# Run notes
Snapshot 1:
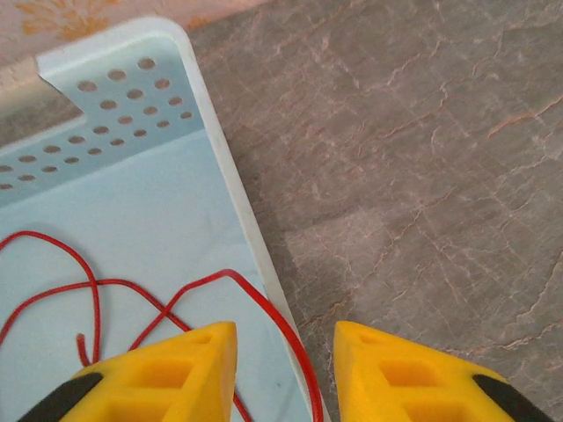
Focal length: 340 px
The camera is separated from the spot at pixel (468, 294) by 19.1 cm.
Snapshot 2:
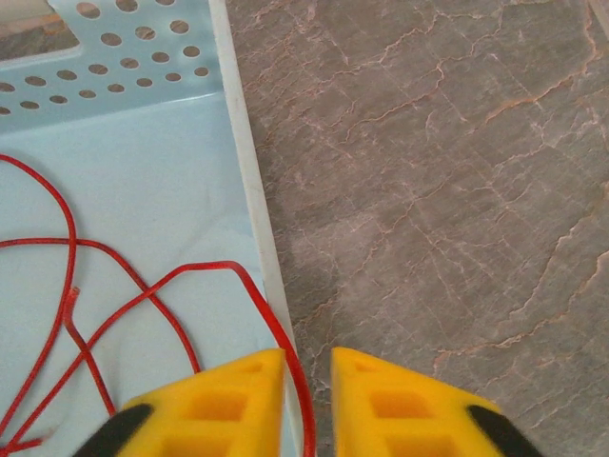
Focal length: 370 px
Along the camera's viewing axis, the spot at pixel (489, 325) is 19.1 cm out.
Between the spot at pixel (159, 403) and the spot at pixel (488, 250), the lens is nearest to the spot at pixel (159, 403).
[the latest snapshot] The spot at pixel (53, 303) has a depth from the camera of 19.0 cm.
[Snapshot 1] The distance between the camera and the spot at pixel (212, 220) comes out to 20.8 cm.
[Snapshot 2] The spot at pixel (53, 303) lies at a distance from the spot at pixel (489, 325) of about 22.5 cm.
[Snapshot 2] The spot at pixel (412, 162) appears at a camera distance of 20.4 cm.
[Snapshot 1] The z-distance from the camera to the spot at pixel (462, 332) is 18.7 cm.
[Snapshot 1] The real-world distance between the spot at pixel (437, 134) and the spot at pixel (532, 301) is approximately 10.9 cm.
